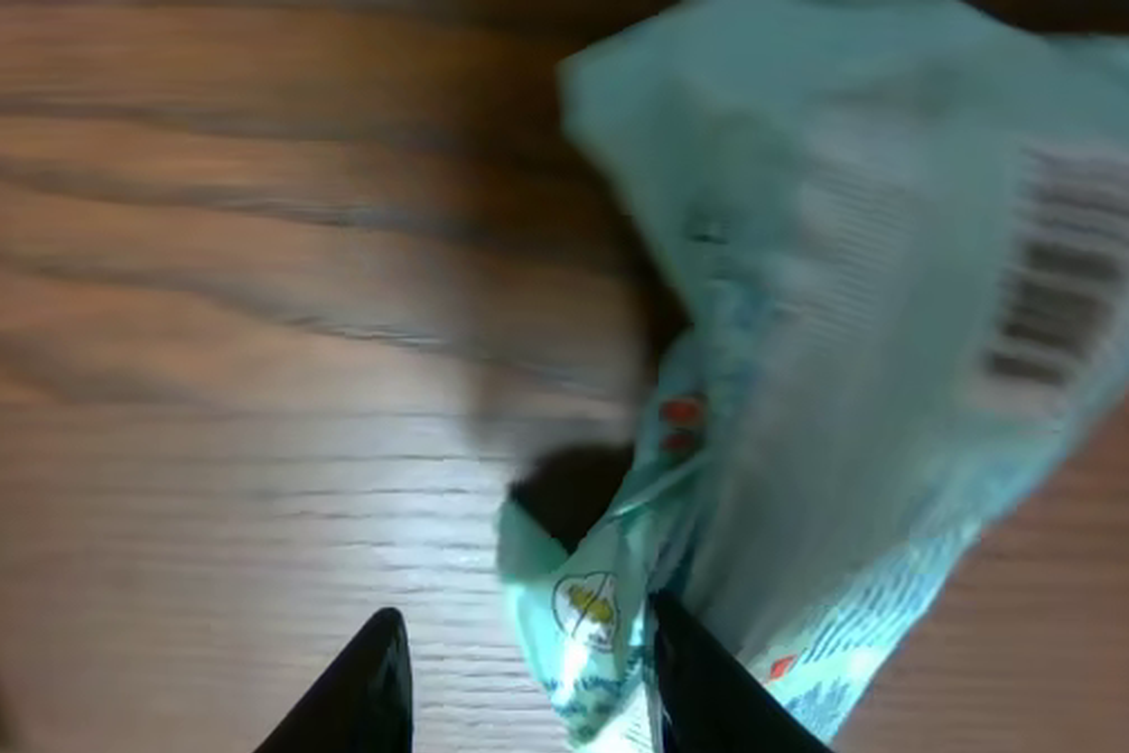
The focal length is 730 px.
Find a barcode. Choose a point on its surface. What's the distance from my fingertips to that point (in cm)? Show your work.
Where the fingertips would meet: at (507, 667), depth ≈ 9.5 cm
Barcode: at (1100, 198), depth ≈ 8.7 cm
Ahead = object depth − fingertip depth = 8.7 − 9.5 = -0.8 cm
Right of the fingertips ≈ 7.2 cm
Down from the fingertips ≈ -5.9 cm
Distance = √(ahead² + right² + down²) = √((-0.8)² + 7.2² + (-5.9)²) = 9.3 cm
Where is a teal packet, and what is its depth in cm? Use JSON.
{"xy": [921, 182], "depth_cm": 8.9}
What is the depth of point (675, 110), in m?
0.095
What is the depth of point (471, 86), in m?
0.102
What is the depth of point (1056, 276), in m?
0.090
